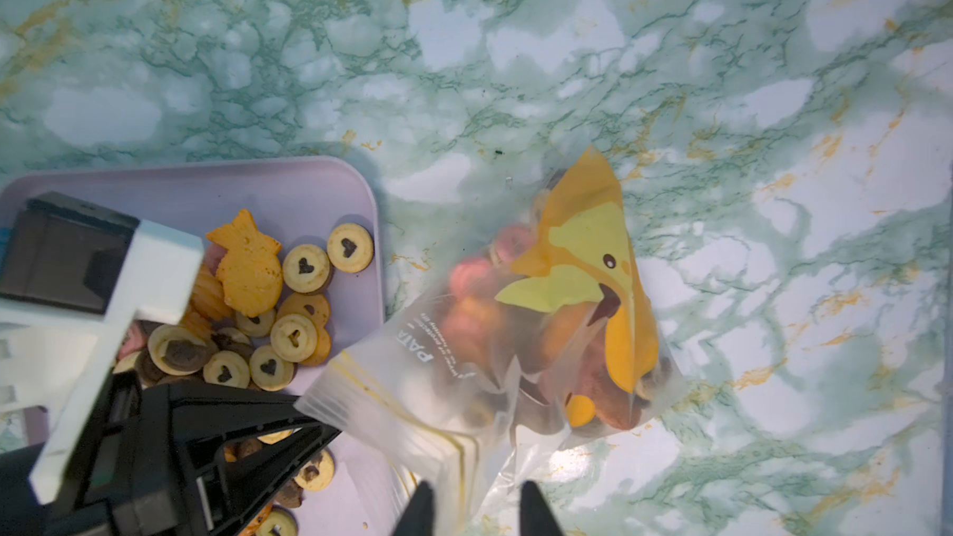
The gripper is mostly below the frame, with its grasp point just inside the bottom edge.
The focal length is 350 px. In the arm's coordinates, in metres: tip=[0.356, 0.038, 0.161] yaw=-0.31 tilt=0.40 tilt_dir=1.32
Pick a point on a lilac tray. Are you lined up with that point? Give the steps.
Lilac tray: pixel (301, 196)
Going straight down, the gripper lands at: (474, 365)
Offset right in the image ≈ -0.116 m
Offset up in the image ≈ 0.108 m
Image right, in the arm's axes = (cos(yaw), sin(yaw)) = (cos(-0.31), sin(-0.31)) = (0.952, -0.305)
Image up, in the arm's axes = (-sin(yaw), cos(yaw)) = (0.305, 0.952)
Move = offset right × image right + offset up × image up = -0.116 × (0.952, -0.305) + 0.108 × (0.305, 0.952) = (-0.077, 0.138) m
Goal = tip + move = (0.356, 0.038) + (-0.077, 0.138) = (0.279, 0.176) m
Distance to move = √((-0.077)² + 0.138²) = 0.158 m
Lined up (within 0.02 m)? 0.158 ≥ 0.02, so no
